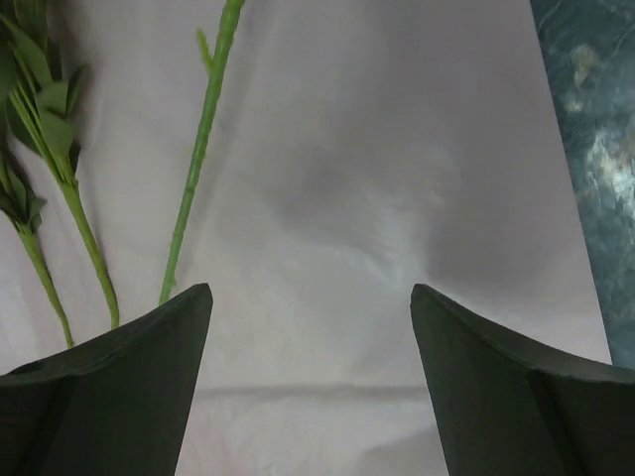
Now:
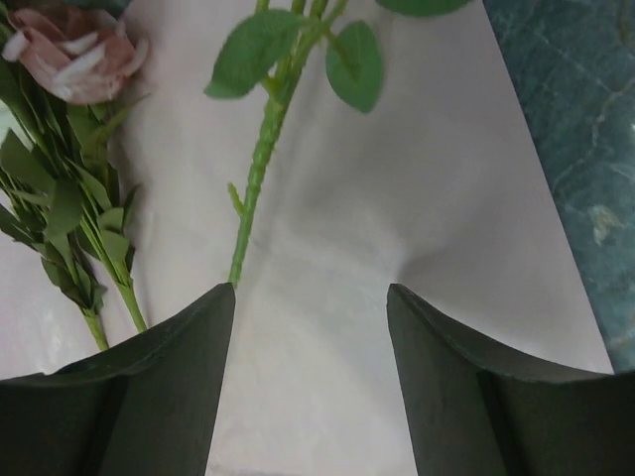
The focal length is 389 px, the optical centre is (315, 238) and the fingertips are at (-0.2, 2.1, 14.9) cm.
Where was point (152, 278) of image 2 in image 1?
[101, 181]
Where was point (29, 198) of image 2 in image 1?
out of view
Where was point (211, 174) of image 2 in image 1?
[174, 49]
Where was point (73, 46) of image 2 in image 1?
out of view
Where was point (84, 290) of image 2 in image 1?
[18, 201]
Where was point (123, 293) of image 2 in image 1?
[66, 194]
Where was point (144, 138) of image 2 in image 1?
[92, 6]
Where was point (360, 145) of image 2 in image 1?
out of view
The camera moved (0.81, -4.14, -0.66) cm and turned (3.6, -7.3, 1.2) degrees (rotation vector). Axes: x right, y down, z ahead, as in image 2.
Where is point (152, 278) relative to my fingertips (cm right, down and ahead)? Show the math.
In image 1: (101, 181)
Lens distortion: small
Without the rotation = (101, 181) rotated by (-3.6, 7.3, -1.2) degrees = (162, 212)
Disparity in y = 212 - 278 = -66 px
Pixels from centre = 212 - 238 = -26 px
Depth = (focal length * move down - pixels from centre * move ahead) / disparity = (389 * (-4.14) - (-26) * (-0.66)) / (-66) = (-1610.46 - 17.16) / (-66) = -1627.62 / (-66) = 24.7 cm
Right of the camera ~ -10.5 cm
Down from the camera ~ 2.5 cm
From the fingertips = (right, down, depth) - fingertips = (-10.5, 2.5, 24.7) - (-0.2, 2.1, 14.9) = (-10.3, 0.4, 9.8) cm
Would the fingertips close on that exact spot? no
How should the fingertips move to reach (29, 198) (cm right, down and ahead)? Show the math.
In image 1: out of view, so can't triangulate
Depth ~ 18.5 cm
Right of the camera ~ -13.8 cm
Down from the camera ~ -1.9 cm
From the fingertips = (right, down, depth) - fingertips = (-13.8, -1.9, 18.5) - (-0.2, 2.1, 14.9) = (-13.6, -4.0, 3.6) cm
Would the fingertips close on that exact spot? no
